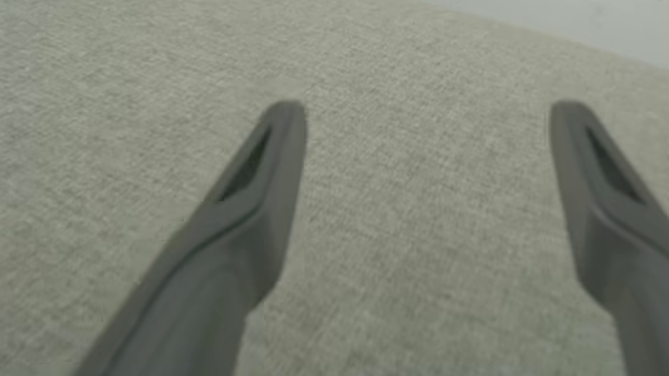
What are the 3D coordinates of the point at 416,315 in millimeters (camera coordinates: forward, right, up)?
(130, 17, -26)

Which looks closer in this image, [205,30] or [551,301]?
[551,301]

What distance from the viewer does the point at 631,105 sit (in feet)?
0.674

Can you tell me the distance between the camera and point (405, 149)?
0.578 ft

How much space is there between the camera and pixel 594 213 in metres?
0.078

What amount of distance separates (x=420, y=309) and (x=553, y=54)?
0.503 feet

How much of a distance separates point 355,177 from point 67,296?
7.0 cm

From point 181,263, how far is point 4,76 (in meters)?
0.151

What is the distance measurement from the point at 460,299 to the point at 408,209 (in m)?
0.030

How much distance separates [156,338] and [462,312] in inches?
2.85

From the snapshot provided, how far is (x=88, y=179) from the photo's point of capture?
6.43 inches

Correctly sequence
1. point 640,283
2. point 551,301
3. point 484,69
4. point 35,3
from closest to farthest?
point 640,283 < point 551,301 < point 484,69 < point 35,3

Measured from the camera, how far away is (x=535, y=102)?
0.667ft

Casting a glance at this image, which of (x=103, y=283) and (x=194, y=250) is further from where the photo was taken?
(x=103, y=283)

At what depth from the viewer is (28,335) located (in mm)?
129

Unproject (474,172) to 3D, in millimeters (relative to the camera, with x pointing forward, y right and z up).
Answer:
(168, 39, 4)

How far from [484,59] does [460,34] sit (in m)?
0.028

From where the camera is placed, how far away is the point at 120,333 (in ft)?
0.249

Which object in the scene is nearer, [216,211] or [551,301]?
[216,211]

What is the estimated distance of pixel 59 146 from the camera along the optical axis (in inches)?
6.86

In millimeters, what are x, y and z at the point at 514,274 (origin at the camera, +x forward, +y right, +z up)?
(139, 41, -20)

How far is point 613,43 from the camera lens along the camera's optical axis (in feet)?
1.393

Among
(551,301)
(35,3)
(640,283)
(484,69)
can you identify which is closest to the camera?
(640,283)
